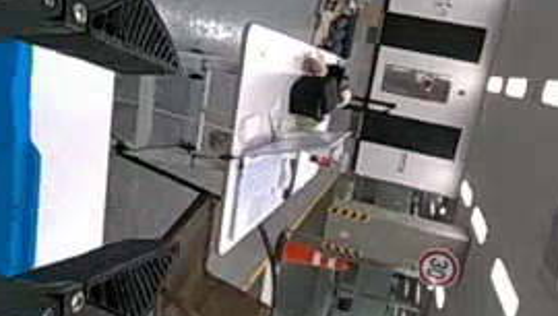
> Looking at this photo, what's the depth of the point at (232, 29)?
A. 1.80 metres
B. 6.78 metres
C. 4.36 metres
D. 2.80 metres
D
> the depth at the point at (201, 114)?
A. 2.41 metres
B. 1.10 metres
A
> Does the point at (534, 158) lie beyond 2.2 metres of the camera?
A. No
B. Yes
B
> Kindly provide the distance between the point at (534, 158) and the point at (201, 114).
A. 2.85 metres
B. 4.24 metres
B
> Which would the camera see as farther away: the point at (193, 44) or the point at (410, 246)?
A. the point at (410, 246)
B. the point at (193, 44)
A
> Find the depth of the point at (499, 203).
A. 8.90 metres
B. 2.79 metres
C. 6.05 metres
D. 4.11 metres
C
